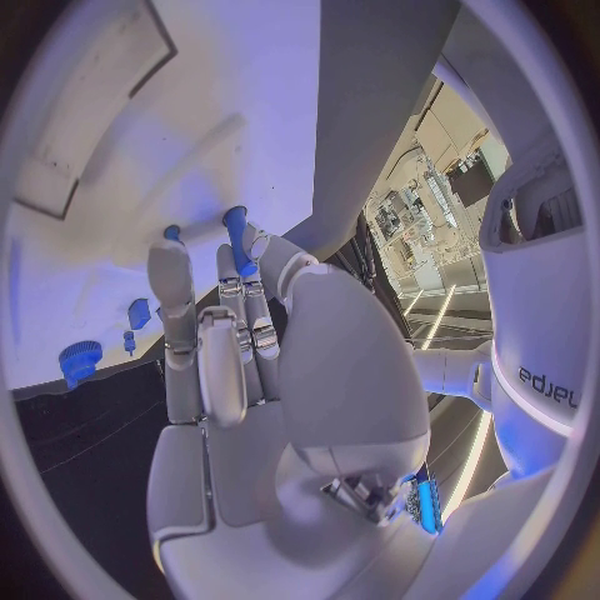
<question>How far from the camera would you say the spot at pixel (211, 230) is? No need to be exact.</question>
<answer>0.13 meters</answer>
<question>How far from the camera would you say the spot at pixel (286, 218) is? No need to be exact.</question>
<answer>0.20 meters</answer>
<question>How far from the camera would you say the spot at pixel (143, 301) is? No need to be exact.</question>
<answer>0.12 meters</answer>
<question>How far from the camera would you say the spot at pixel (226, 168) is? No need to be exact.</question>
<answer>0.09 meters</answer>
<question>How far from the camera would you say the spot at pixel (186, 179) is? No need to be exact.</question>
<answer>0.08 meters</answer>
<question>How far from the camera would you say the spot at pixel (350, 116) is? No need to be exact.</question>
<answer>0.10 meters</answer>
